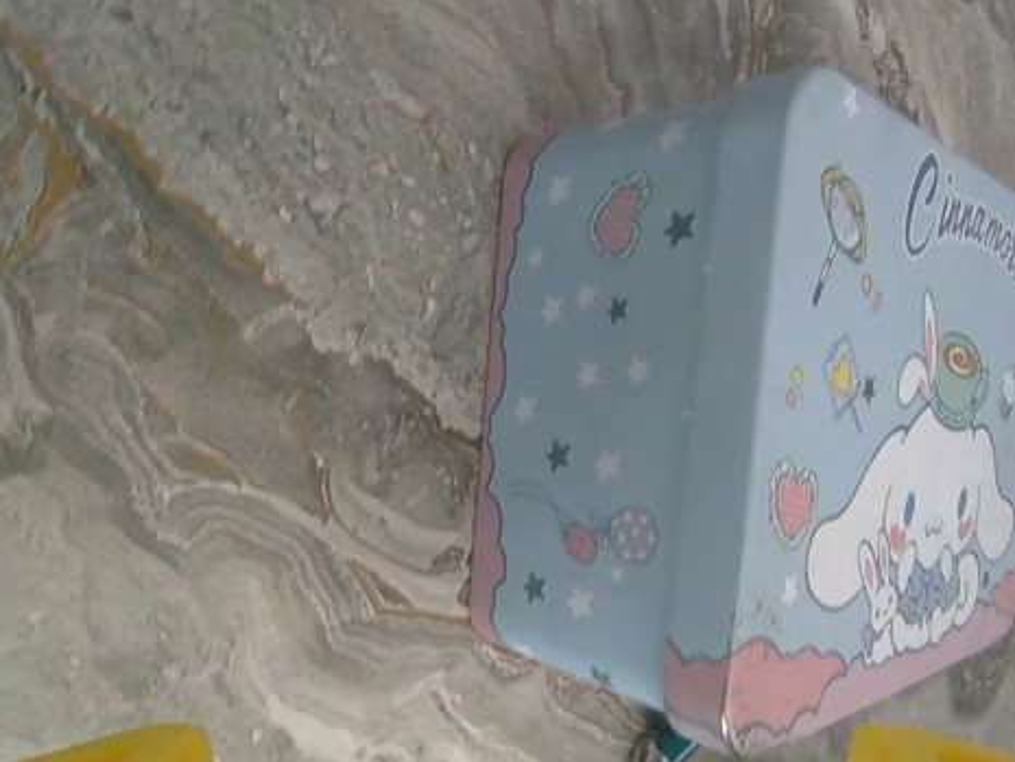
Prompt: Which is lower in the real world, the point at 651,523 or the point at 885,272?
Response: The point at 651,523.

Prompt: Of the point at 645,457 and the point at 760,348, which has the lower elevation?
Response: The point at 645,457.

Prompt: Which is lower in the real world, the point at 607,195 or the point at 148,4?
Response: The point at 148,4.

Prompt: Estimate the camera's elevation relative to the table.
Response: About 6.0 inches.

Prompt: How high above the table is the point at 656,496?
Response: About 2.1 inches.

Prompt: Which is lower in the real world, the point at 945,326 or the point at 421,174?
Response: The point at 421,174.

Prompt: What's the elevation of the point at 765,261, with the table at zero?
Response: About 2.9 inches.

